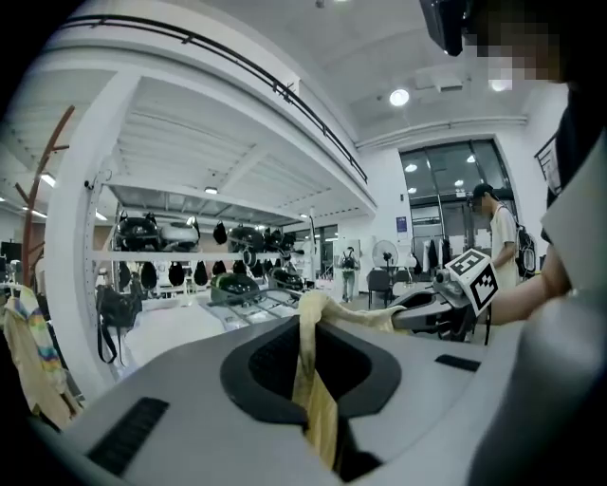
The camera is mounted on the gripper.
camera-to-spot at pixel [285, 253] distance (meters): 1.4
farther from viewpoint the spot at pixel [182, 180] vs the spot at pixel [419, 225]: spot at pixel [419, 225]
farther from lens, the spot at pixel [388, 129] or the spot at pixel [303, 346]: spot at pixel [388, 129]
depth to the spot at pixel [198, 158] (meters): 1.7
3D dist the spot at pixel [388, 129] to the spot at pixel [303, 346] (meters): 5.6
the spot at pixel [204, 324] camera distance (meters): 0.4
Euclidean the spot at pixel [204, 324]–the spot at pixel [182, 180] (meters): 3.0
